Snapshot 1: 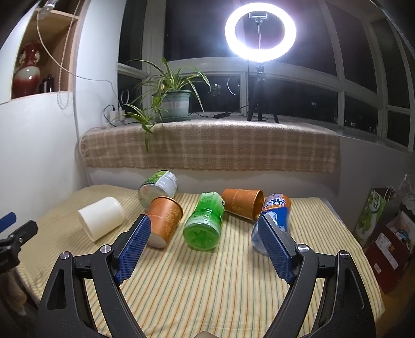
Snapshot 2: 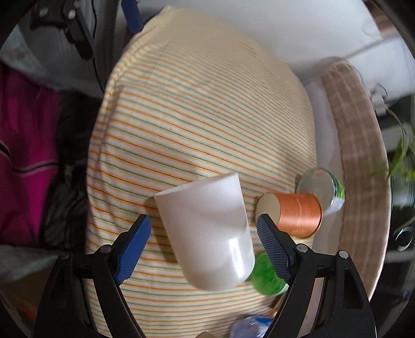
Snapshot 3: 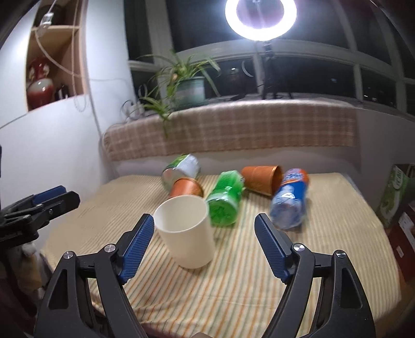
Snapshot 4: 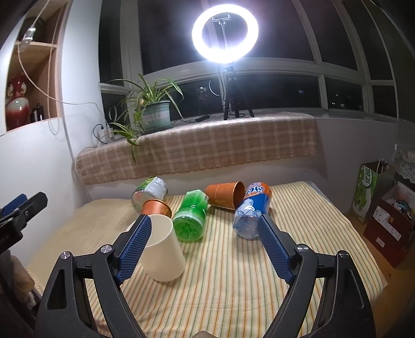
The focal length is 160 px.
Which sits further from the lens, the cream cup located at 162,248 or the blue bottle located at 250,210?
blue bottle
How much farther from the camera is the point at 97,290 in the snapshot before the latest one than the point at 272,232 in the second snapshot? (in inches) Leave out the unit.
3.2
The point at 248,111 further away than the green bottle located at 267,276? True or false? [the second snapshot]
True
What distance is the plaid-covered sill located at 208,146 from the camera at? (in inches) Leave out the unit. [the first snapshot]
17.0
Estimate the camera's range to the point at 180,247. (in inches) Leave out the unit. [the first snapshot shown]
10.6
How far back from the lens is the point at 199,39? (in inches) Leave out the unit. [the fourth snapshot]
17.8
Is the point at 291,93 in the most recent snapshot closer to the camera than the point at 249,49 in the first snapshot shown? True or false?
False
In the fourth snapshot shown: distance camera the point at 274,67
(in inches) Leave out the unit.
37.8
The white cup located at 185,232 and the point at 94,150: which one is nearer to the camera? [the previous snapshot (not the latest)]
white cup located at 185,232
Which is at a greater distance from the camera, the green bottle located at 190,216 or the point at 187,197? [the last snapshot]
point at 187,197
